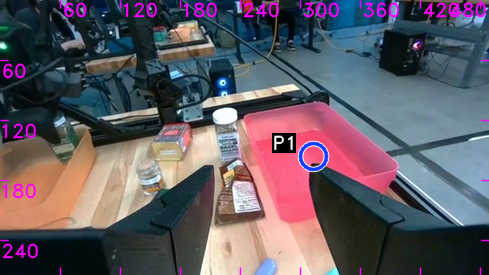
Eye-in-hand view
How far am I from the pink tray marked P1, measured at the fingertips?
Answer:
~0.432 meters
